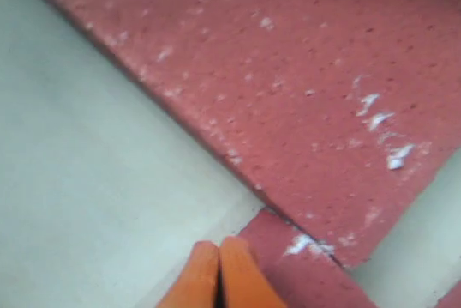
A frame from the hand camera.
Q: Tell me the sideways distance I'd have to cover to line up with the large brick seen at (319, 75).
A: 3.5 cm right
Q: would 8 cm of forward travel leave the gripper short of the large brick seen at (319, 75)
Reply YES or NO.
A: NO
